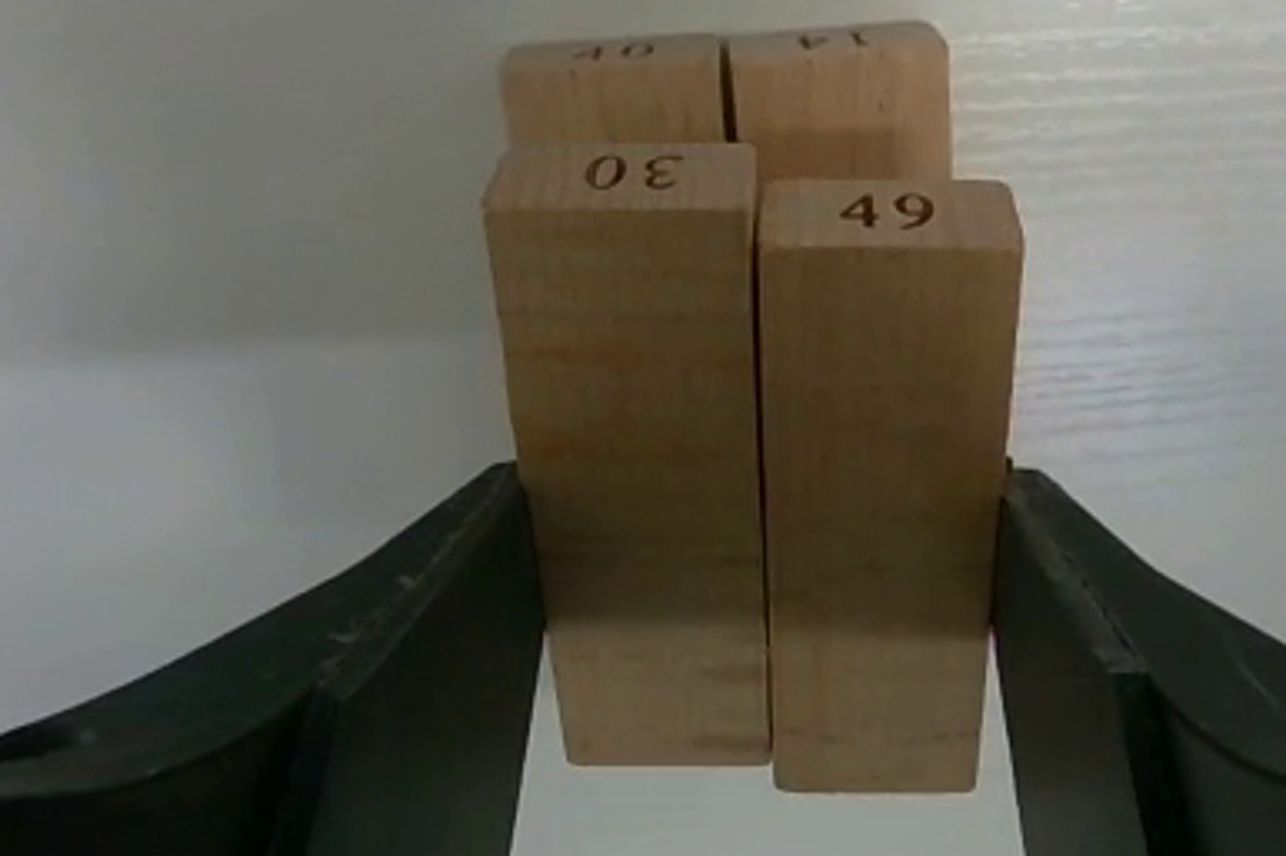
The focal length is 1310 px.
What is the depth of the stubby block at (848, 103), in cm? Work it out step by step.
Real size ~ 2.5 cm
Opposite edges: (733, 108), (946, 99)
Size in pixels = sqrt((946 - 733)**2 + (108 - 99)**2) = 213 px
Depth = focal length * real size / size in pixels = 1310 * 2.5 / 213 = 15.4 cm
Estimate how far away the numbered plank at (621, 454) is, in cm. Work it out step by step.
Real size ~ 2.4 cm
Opposite edges: (517, 457), (757, 451)
Size in pixels = sqrt((757 - 517)**2 + (457 - 451)**2) = 240 px
Depth = focal length * real size / size in pixels = 1310 * 2.4 / 240 = 13.1 cm
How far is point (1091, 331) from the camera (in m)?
0.176
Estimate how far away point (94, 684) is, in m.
0.188
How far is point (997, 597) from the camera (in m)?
0.138
